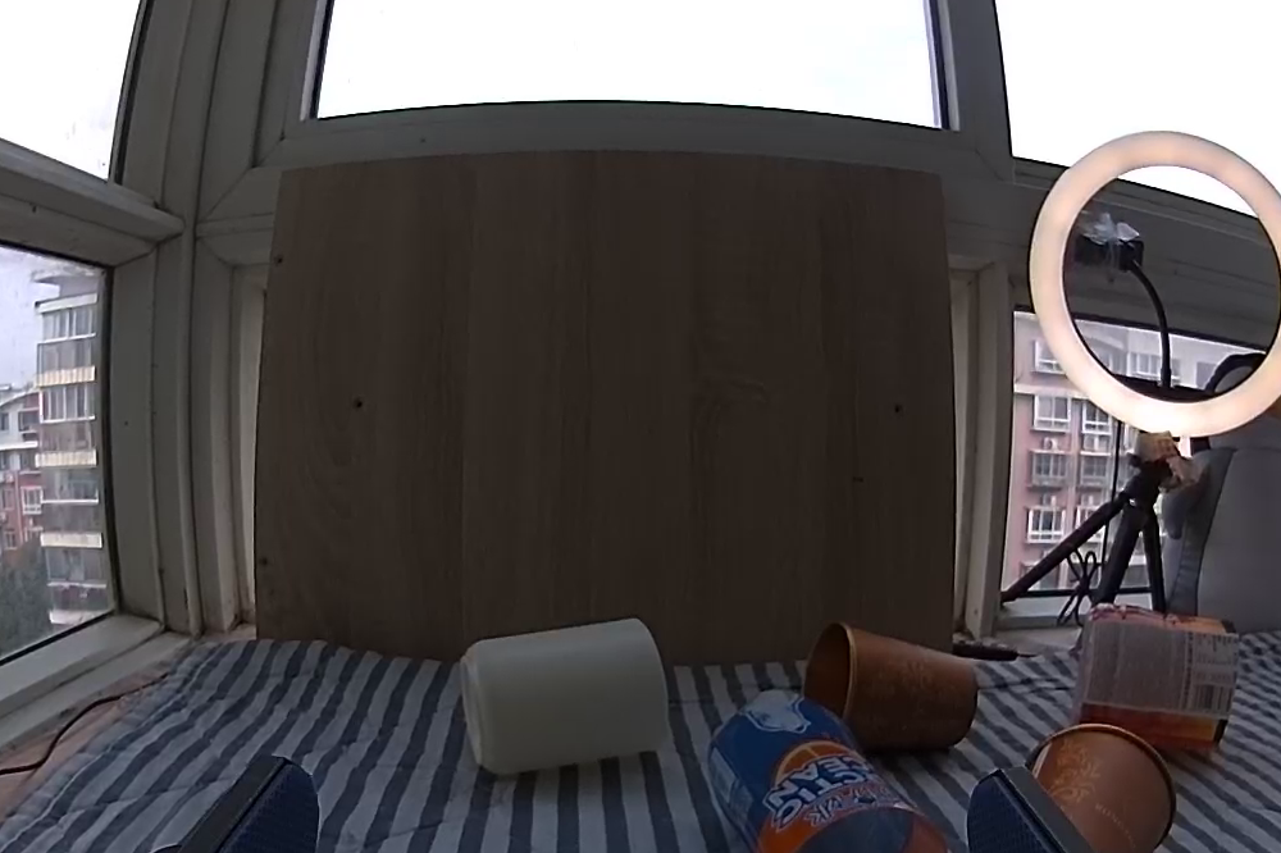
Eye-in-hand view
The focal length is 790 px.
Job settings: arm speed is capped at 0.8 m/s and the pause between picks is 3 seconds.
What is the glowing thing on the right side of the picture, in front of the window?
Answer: It is a lit ring light on a tripod.
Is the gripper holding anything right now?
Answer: No, nothing is held between the two gripper fingers.
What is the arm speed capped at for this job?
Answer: 0.8 m/s
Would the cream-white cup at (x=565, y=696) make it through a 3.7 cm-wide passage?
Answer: No
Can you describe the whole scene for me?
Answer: Several items, including paper cups, a blue and orange bottle, a whitish cylinder and a box, lie on a striped cloth by some windows. A large wooden board stands behind them, and a glowing ring light is on the right. Apartment buildings can be seen outside.
